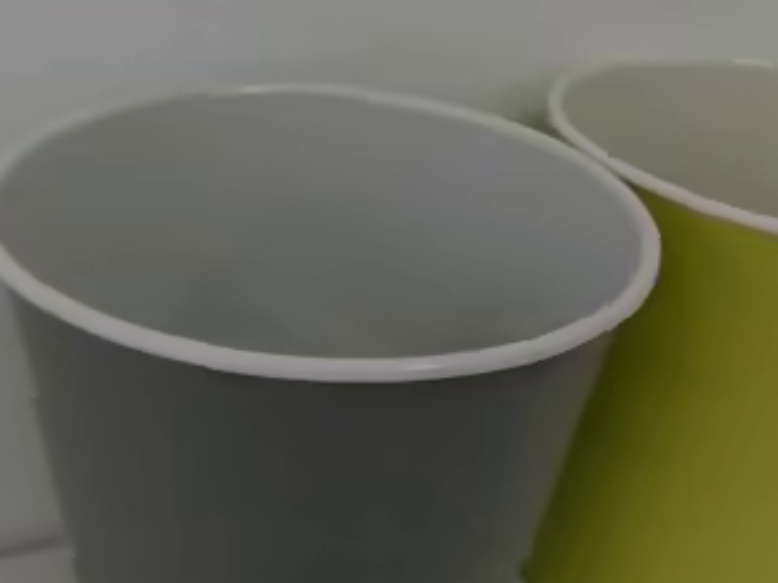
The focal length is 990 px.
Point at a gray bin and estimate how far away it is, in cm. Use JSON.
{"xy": [301, 429], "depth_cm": 24.0}
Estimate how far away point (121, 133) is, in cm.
35.8
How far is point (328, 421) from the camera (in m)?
0.238
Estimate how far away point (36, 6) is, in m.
0.364
